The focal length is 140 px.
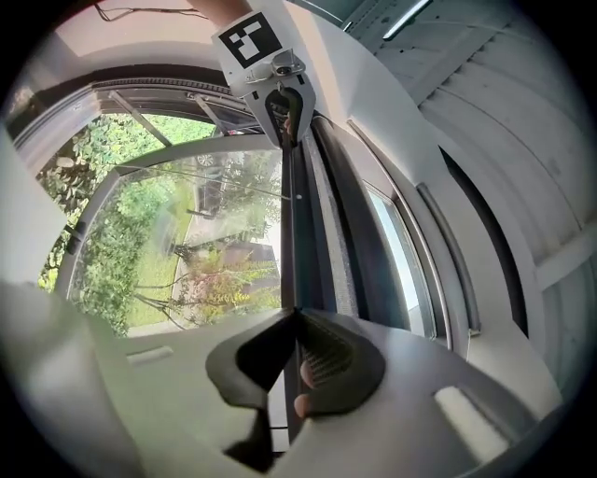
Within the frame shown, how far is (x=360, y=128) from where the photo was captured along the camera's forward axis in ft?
1.216

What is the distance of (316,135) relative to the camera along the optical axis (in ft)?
0.913

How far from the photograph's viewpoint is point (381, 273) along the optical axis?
13.2 centimetres

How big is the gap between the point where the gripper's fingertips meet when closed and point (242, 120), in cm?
47.7

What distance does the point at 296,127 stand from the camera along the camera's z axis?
0.586 feet

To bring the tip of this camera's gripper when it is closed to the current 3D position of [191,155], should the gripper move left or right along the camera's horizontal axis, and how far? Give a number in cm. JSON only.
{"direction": "left", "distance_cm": 33.7}

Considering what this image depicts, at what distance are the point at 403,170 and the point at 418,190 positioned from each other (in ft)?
0.566

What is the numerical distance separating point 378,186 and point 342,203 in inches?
23.28

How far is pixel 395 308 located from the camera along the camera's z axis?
0.377ft

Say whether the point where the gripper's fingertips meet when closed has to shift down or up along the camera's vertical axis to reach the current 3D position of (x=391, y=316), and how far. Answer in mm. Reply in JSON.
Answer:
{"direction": "down", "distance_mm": 20}

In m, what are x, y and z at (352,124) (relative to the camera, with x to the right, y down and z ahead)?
(0.167, -0.355, 0.348)

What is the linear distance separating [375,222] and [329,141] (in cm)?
20.6

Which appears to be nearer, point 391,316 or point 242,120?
point 391,316

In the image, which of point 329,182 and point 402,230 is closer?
point 329,182

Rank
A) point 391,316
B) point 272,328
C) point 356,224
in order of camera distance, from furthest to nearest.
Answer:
point 356,224
point 391,316
point 272,328

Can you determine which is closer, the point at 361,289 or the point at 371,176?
the point at 361,289

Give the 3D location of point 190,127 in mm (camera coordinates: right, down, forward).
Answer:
(-1178, -1241, 1084)

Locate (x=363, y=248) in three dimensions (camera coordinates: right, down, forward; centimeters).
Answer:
(7.2, 1.0, 14.7)

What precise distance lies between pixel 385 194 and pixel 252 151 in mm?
672

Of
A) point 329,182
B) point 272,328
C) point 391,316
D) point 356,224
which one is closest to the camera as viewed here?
point 272,328

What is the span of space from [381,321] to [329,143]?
1.001 ft

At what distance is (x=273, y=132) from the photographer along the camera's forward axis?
0.179m

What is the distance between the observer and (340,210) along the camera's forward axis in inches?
6.95

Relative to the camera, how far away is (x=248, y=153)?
1.201 feet

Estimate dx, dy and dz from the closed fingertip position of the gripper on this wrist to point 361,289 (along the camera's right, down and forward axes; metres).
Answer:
(0.073, -0.001, 0.029)

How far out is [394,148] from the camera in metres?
0.428
